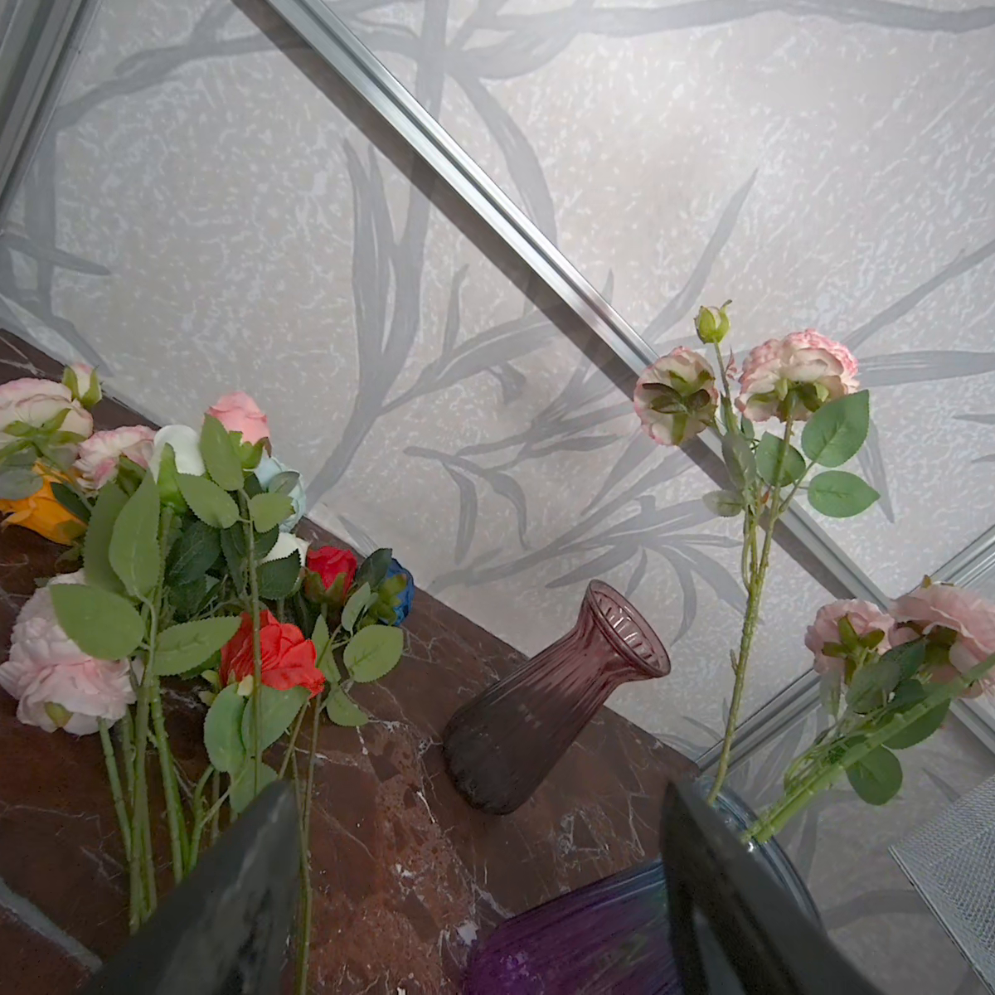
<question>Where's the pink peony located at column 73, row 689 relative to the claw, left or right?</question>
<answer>Left</answer>
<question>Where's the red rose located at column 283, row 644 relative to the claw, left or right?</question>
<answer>Left</answer>
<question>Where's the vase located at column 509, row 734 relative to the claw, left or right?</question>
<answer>Right</answer>
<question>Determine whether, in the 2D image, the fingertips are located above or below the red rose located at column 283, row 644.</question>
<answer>Below</answer>
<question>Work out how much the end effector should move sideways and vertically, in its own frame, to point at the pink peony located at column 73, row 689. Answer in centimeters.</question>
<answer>Left 20.9cm; down 12.8cm</answer>
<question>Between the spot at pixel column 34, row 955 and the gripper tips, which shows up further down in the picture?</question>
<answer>The spot at pixel column 34, row 955</answer>
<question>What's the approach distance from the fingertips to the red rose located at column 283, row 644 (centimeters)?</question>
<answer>About 25.3cm</answer>
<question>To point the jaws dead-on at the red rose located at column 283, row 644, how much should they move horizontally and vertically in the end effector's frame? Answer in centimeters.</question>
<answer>Left 13.5cm; down 18.1cm</answer>
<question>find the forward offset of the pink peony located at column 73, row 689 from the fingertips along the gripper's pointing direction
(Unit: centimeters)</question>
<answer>About 16.0cm</answer>
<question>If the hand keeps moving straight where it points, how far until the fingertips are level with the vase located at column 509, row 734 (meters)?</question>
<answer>About 0.301m</answer>
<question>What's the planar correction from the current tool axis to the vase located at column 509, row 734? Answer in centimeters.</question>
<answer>Right 3.5cm; down 32.0cm</answer>
